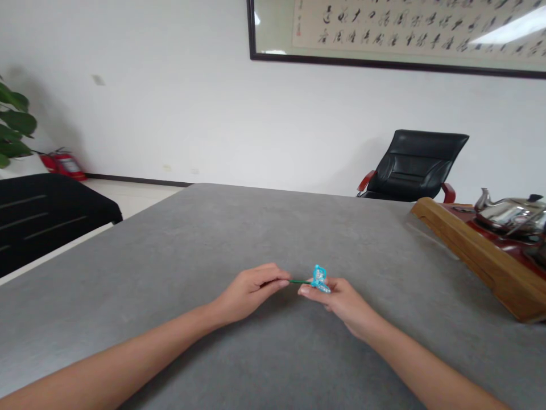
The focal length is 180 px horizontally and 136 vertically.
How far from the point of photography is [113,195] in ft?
8.654

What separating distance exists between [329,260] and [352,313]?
17.1cm

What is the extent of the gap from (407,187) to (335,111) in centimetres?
134.1

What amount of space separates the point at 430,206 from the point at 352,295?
529 millimetres

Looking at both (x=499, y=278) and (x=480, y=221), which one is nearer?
(x=499, y=278)

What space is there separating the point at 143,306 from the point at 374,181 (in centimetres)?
171.3

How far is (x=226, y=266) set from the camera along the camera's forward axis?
39.9 cm

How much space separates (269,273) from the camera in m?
0.280

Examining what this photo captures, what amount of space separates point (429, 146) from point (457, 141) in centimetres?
17.8

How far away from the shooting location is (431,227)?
0.514 meters

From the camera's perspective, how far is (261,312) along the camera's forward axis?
0.995 ft

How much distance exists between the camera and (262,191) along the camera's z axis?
826mm

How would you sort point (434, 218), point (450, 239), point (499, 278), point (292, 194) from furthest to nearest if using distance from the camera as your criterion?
1. point (292, 194)
2. point (434, 218)
3. point (450, 239)
4. point (499, 278)

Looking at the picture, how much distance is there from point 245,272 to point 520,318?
0.507 metres

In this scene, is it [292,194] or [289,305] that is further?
[292,194]

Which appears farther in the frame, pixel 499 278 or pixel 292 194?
pixel 292 194

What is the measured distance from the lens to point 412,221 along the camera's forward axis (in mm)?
548

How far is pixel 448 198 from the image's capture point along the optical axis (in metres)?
1.019

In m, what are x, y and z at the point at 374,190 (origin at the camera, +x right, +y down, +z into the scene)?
(0.940, -0.175, 1.488)

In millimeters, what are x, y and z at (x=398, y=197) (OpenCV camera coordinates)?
(1086, -89, 1362)

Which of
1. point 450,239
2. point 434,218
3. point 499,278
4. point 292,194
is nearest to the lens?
point 499,278

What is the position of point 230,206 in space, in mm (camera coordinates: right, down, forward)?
(-144, 5, 671)

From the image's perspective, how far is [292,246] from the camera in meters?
0.453
